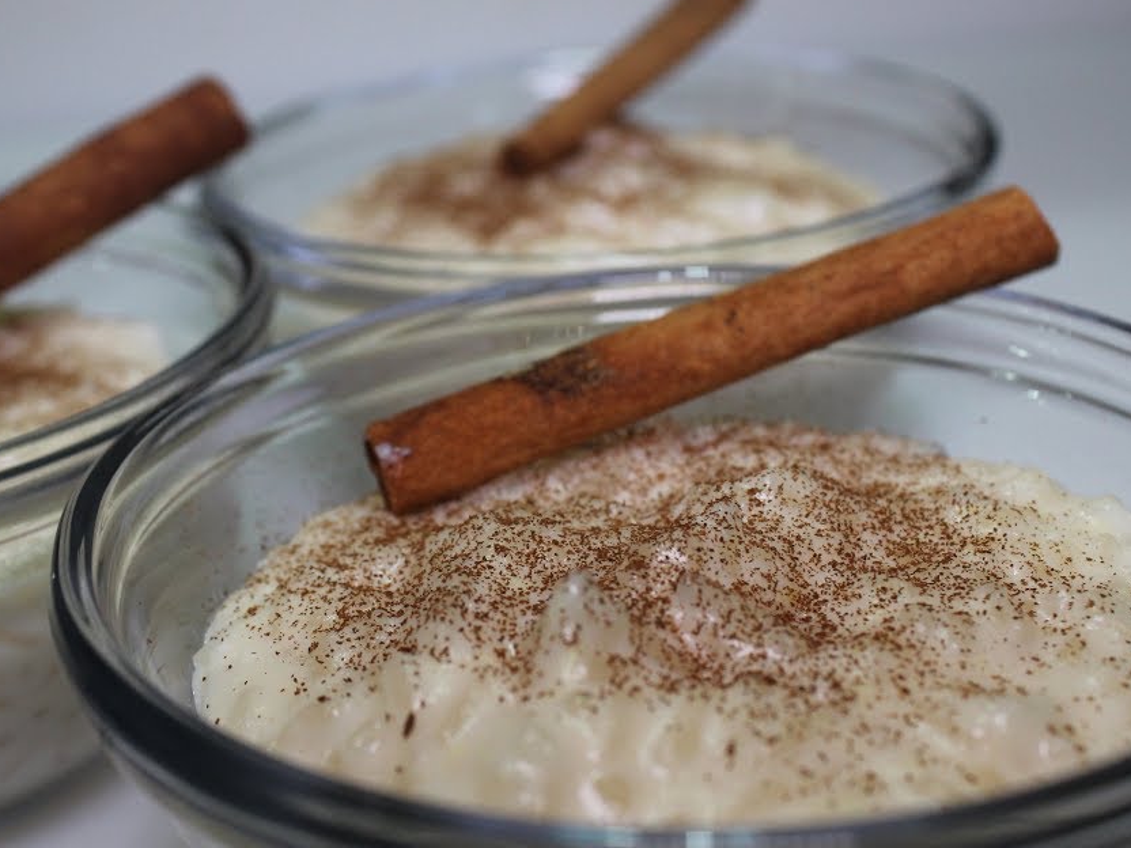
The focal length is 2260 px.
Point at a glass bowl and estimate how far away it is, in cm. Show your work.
Position in the image: (500, 98)
Opposite edges: (201, 203), (988, 118)
Size in pixels = √((988 − 201)² + (203 − 118)²) = 792 px
Real size ≈ 11.8 cm
Depth = focal length × real size ÷ size in pixels = 2260 × 11.8 ÷ 792 = 33.7 cm
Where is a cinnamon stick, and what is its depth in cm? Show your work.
Position in the image: (699, 351)
Opposite edges: (375, 470), (1044, 220)
Size in pixels = √((1044 − 375)² + (470 − 220)²) = 714 px
Real size ≈ 7.2 cm
Depth = focal length × real size ÷ size in pixels = 2260 × 7.2 ÷ 714 = 22.8 cm
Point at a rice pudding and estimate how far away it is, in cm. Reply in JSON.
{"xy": [715, 631], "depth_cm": 20.0}
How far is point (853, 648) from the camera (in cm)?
19.8
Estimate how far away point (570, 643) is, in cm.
19.8
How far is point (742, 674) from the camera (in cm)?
19.6
